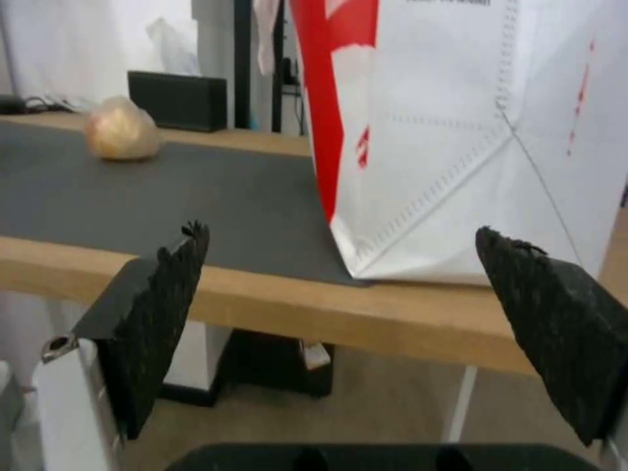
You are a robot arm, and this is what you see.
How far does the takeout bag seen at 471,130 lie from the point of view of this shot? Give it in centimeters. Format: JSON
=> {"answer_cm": 21.0}
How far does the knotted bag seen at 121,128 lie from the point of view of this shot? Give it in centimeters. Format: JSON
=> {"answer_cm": 46.6}
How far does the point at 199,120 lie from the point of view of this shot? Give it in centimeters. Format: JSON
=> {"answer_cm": 75.5}
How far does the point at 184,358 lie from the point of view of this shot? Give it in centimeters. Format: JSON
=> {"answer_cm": 114.0}
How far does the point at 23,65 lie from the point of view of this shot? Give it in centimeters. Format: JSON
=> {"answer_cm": 90.0}
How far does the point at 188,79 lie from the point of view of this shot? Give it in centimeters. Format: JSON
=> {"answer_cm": 73.6}
